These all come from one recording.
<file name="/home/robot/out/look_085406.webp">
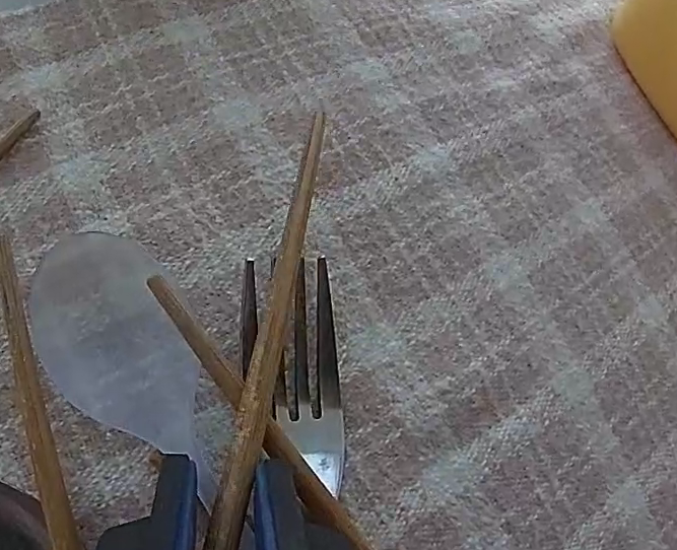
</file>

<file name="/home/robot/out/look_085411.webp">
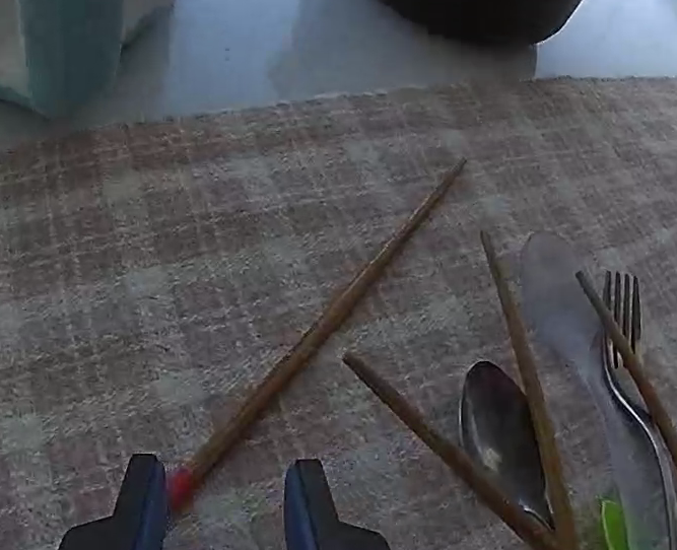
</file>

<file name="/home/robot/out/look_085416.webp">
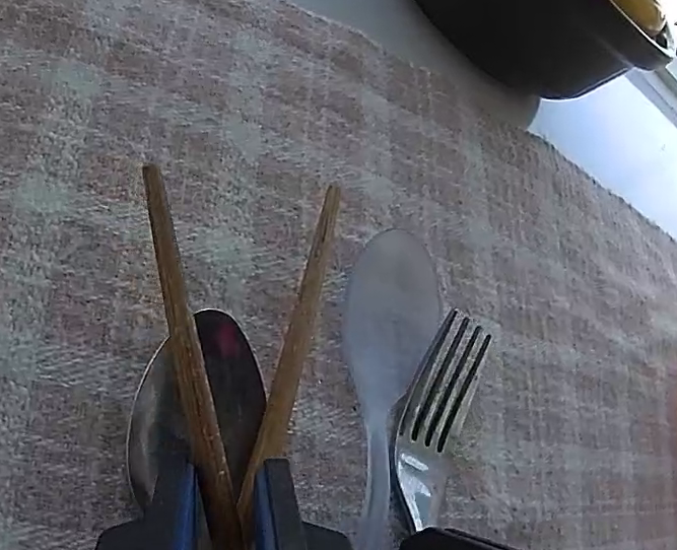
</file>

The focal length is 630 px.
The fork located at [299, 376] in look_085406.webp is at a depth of 15 cm.
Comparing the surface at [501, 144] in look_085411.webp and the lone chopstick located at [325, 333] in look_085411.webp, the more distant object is the surface at [501, 144] in look_085411.webp.
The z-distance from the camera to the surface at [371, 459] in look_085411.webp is 18 cm.
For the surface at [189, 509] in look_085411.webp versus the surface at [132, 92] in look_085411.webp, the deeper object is the surface at [132, 92] in look_085411.webp.
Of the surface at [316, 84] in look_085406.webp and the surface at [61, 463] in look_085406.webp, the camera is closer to the surface at [61, 463] in look_085406.webp.
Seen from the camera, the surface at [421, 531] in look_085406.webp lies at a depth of 14 cm.
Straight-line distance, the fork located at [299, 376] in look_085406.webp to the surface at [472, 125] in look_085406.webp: 11 cm.
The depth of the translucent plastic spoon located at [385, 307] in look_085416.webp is 18 cm.
